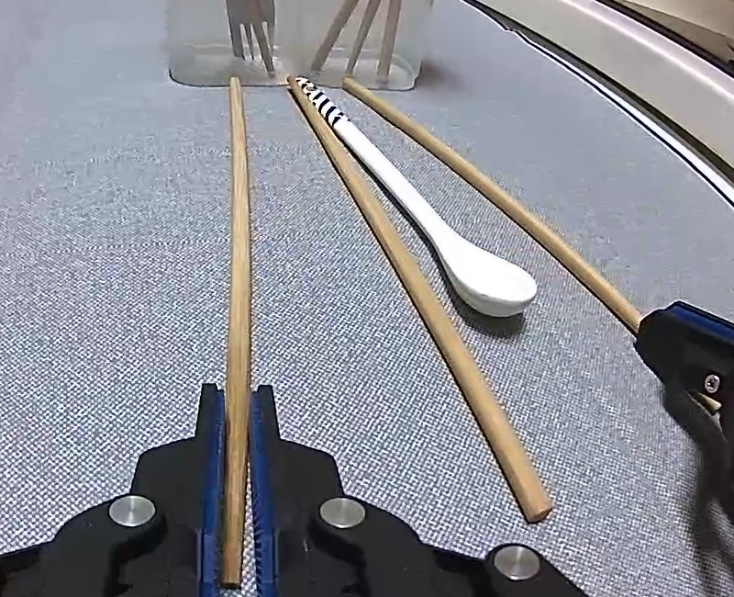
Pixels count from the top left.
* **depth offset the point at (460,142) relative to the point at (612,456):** 0.121 meters
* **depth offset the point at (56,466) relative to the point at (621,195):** -0.154 meters
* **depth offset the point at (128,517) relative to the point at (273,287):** -0.092 meters
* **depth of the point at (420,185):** 0.226 meters
